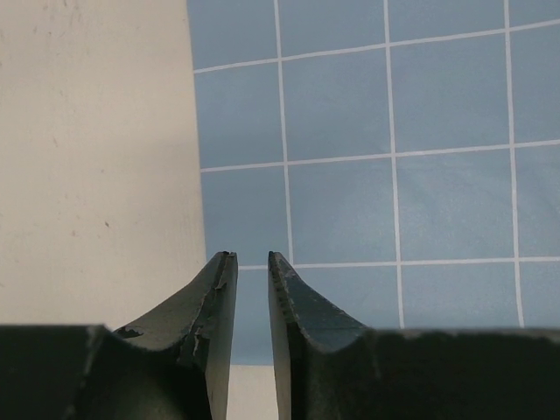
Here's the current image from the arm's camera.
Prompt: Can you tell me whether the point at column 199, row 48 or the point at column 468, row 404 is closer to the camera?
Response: The point at column 468, row 404, I think.

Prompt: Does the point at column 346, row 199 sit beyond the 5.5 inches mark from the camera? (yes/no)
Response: yes

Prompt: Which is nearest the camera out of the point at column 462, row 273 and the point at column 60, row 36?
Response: Closer: the point at column 462, row 273

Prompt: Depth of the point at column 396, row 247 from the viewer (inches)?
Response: Around 11.6 inches.

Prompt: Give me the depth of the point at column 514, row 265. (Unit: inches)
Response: About 11.1 inches from the camera.

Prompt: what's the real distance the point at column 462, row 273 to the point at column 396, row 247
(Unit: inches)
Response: Approximately 2.0 inches.

